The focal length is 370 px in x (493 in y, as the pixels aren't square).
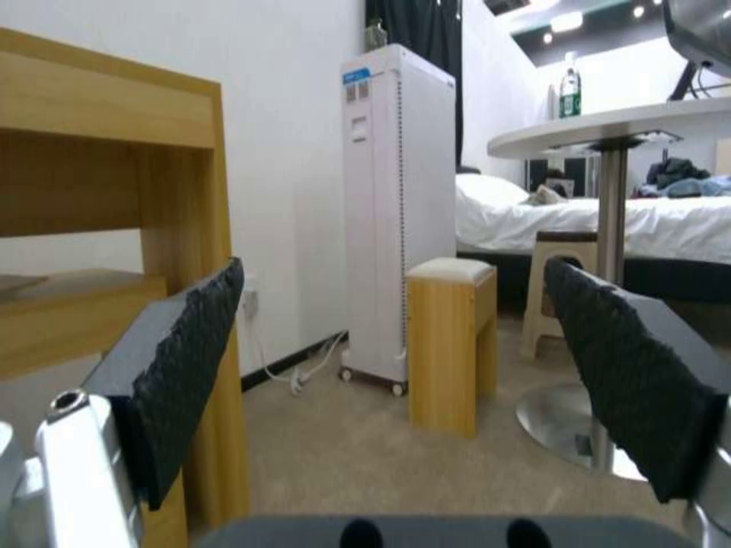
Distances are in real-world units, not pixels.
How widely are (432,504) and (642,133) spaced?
895 millimetres

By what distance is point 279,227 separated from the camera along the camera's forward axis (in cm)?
175.9

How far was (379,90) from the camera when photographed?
1415 mm

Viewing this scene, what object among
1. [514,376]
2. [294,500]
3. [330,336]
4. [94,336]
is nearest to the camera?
[94,336]

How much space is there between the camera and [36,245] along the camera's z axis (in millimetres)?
1015

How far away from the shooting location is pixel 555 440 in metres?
1.160

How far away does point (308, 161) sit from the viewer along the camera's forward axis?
74.57 inches

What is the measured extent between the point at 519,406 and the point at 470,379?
31.5 cm

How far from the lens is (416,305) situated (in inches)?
49.24

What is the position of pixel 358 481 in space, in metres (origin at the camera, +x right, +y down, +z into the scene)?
(-0.022, 0.448, 1.058)

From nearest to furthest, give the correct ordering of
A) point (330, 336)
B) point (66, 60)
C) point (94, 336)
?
point (66, 60)
point (94, 336)
point (330, 336)

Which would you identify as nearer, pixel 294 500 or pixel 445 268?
pixel 294 500

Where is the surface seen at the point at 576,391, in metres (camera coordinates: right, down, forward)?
(0.817, 0.346, 1.429)

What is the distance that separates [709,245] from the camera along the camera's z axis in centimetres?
169.6

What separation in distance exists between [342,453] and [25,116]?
0.979 metres

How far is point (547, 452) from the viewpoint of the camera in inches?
44.54

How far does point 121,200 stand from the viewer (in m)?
0.925

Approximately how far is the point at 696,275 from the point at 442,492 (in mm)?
1650

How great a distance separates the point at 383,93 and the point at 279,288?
0.820 m

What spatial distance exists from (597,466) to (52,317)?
1321 mm

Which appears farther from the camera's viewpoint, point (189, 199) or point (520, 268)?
point (520, 268)

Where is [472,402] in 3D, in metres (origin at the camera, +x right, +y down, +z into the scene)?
(0.343, 0.313, 1.194)
